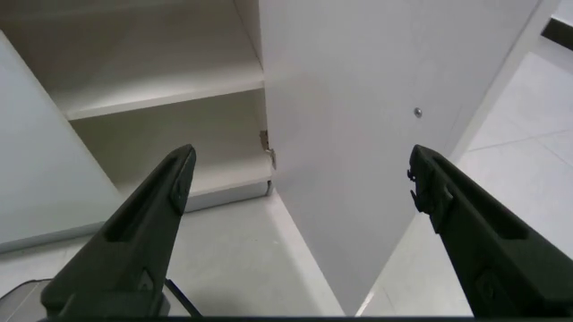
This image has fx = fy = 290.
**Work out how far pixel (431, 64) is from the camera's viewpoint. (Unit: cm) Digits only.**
19.2

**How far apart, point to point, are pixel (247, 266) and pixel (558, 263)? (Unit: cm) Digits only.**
71.4

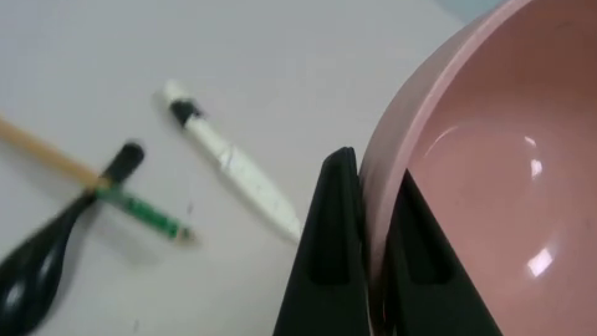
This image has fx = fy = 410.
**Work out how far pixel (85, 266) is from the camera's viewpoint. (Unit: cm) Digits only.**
28.0

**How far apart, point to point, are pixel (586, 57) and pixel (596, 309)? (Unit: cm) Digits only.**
9.2

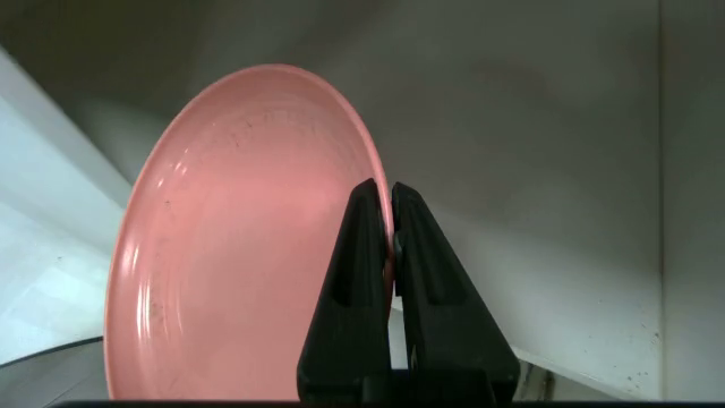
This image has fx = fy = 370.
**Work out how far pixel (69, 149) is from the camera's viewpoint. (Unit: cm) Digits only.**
23.0

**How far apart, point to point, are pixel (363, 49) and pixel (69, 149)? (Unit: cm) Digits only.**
26.4

